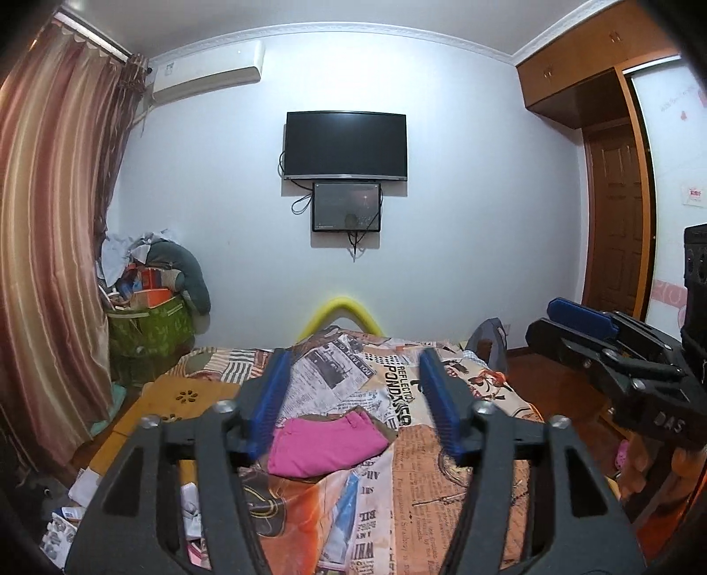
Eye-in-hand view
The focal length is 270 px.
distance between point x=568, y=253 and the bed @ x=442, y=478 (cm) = 231.8
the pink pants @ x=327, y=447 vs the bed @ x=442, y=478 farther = pink pants
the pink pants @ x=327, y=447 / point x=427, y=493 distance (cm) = 23.7
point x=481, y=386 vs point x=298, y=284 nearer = point x=481, y=386
